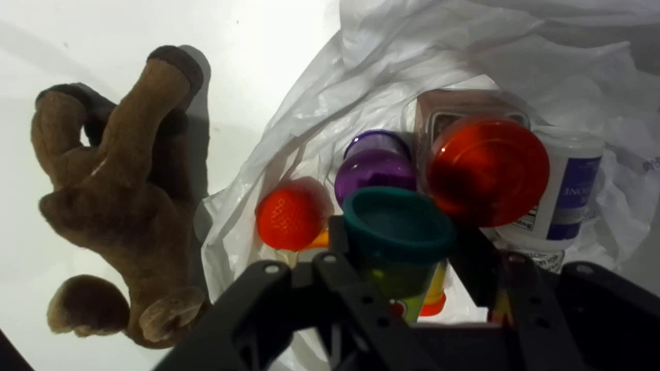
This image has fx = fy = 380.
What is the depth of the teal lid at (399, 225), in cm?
15.1
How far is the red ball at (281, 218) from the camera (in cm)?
24.8
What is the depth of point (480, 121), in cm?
14.0
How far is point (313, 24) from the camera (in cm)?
23.4
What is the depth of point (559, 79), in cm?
21.0
